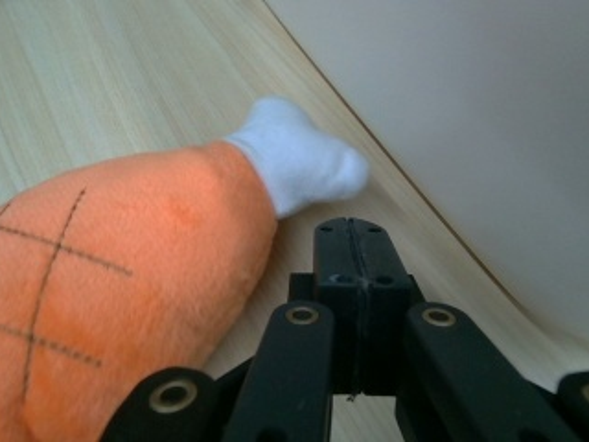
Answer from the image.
> Could you estimate how far the drumstick at x=92, y=286 is from the camera?
[a] 92 millimetres [b] 184 millimetres [c] 744 millimetres [d] 370 millimetres
[a]
> I need to know: is the point at x=521, y=341 nearer the camera than the point at x=122, y=326 is?
[a] Yes [b] No
[b]
> Of the point at x=8, y=194 and the point at x=243, y=172, which is a longer way from the camera?
[a] the point at x=8, y=194 [b] the point at x=243, y=172
[a]
> Can you tell how far the point at x=265, y=135 is from the camera?
[a] 64 millimetres [b] 259 millimetres [c] 128 millimetres
[c]
> Give an estimate of the distance between the drumstick at x=92, y=286 and the point at x=98, y=266. [mm]
5 millimetres
> depth from camera for the point at x=144, y=115
[a] 178 millimetres [b] 47 millimetres [c] 91 millimetres [d] 346 millimetres
[a]
> How far away does the point at x=98, y=266 sit from the point where this was shot?
[a] 195 millimetres [b] 94 millimetres [c] 45 millimetres
[b]
